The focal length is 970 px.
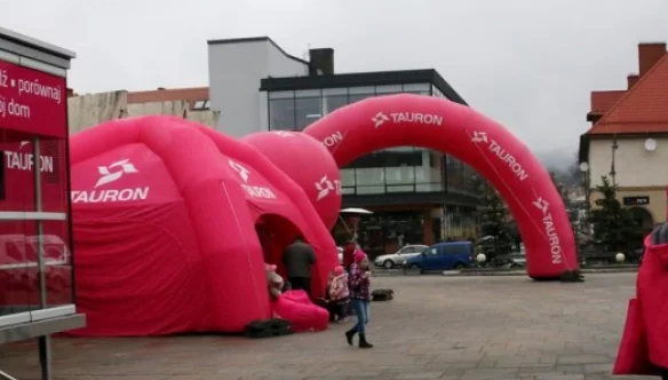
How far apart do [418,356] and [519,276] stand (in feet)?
65.3

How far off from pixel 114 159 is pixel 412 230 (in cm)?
4011

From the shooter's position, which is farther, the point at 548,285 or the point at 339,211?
the point at 548,285

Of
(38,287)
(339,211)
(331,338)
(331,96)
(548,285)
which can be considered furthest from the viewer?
(331,96)

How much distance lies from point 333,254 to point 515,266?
71.5ft

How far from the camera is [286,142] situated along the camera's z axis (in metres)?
19.8

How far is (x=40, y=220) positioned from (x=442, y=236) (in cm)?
4664

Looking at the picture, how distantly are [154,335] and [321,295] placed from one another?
11.7 ft

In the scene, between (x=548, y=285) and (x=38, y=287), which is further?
(x=548, y=285)

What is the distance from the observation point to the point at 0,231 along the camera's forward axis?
9.61 meters

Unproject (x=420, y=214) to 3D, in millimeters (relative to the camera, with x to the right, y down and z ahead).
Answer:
(4959, 1411, 55290)

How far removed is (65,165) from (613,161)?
4200 cm

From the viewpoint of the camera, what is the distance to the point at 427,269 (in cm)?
3976

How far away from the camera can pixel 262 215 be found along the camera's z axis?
51.9 ft

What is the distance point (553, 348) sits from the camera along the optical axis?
11.8 m

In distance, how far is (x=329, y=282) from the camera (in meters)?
16.3

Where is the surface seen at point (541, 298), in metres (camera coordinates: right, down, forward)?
(4.49, 2.34, 20.65)

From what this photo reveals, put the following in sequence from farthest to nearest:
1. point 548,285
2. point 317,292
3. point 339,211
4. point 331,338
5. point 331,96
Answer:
point 331,96, point 548,285, point 339,211, point 317,292, point 331,338

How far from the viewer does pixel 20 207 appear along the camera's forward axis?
32.2ft

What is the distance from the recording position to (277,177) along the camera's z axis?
17.3 meters

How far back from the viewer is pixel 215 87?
59.0 m

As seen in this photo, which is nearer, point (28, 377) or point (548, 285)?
point (28, 377)

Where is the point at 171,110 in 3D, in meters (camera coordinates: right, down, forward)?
(-6.58, -3.20, 39.62)
